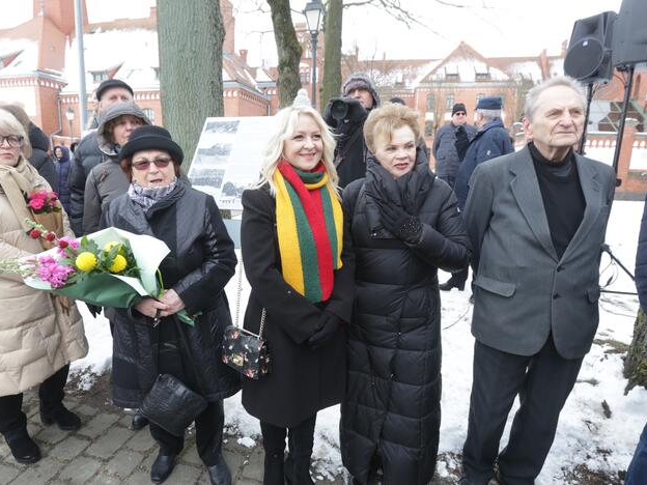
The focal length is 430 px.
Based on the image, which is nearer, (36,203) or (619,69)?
(36,203)

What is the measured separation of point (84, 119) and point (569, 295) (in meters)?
10.9

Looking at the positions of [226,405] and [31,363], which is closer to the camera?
[31,363]

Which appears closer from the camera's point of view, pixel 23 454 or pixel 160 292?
pixel 160 292

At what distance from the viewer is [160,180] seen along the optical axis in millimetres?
2238

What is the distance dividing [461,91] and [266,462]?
141 feet

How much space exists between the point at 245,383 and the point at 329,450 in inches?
35.4

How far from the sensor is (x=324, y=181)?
2114 mm

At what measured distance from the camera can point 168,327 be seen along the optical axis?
2269 mm

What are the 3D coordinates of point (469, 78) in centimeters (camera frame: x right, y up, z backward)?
(1349, 1532, -4123)

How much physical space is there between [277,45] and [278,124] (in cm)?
573

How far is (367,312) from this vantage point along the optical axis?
218 centimetres

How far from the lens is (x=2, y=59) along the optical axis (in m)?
32.1

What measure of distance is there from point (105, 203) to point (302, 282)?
4.98 ft

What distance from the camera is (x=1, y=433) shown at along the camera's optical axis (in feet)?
8.65

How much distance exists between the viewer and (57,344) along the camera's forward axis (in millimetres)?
2657

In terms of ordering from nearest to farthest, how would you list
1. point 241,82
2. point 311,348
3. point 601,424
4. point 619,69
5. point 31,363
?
point 311,348 → point 31,363 → point 601,424 → point 619,69 → point 241,82

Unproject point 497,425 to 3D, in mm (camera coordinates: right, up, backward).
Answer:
(919, -973, -2362)

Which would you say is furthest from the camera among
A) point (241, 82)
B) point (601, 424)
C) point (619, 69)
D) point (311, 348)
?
point (241, 82)

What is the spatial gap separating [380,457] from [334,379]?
73cm

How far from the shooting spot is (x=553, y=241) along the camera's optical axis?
2136mm

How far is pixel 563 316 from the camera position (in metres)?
2.13

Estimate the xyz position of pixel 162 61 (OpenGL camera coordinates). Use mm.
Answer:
(-1598, 1789, -4209)
